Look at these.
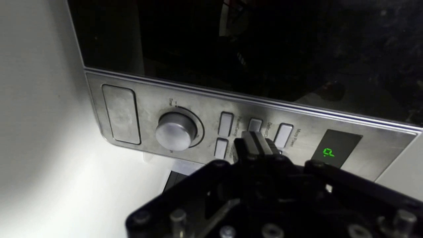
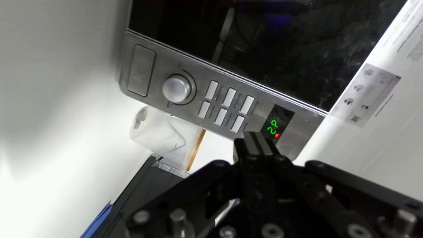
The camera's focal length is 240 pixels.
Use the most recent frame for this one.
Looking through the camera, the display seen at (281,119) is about 267 millimetres away.
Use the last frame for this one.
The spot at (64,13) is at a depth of 192 millimetres.
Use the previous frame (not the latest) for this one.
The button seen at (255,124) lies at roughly 179 millimetres from the camera.
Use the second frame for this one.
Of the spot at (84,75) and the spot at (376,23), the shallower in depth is the spot at (376,23).
